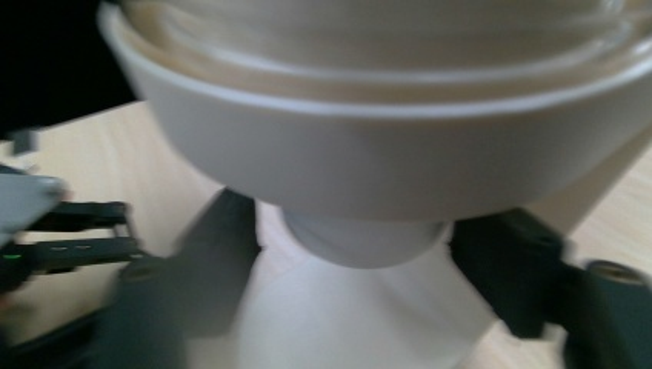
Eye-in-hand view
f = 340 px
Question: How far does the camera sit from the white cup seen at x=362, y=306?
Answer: approx. 0.214m

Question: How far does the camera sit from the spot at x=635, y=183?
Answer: approx. 0.298m

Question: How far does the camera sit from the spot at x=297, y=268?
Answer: approx. 0.241m

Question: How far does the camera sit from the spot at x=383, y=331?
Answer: approx. 0.203m

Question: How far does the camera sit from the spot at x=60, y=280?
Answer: approx. 0.231m

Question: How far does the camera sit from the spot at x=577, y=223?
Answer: approx. 0.264m

